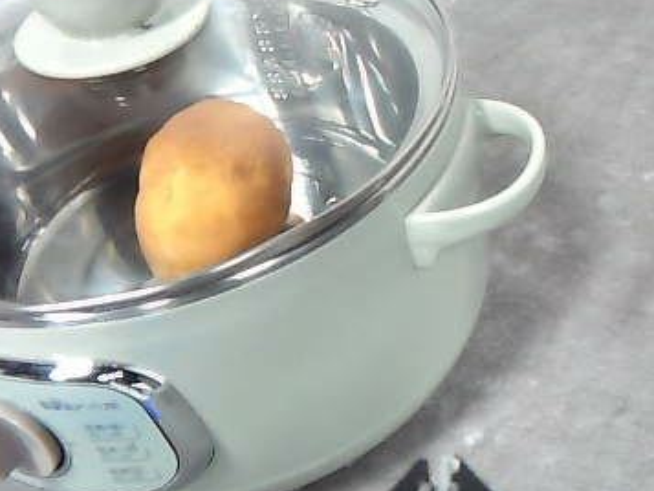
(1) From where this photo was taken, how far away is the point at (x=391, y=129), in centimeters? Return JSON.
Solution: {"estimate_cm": 36.8}
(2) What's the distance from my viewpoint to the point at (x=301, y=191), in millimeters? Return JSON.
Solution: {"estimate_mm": 423}
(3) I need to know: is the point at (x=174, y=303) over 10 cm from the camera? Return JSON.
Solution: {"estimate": true}
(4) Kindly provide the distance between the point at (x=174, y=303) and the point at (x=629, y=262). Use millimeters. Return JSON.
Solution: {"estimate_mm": 246}
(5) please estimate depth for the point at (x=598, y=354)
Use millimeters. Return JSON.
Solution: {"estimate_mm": 367}
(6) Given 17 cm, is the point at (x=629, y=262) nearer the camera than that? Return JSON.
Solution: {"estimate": false}
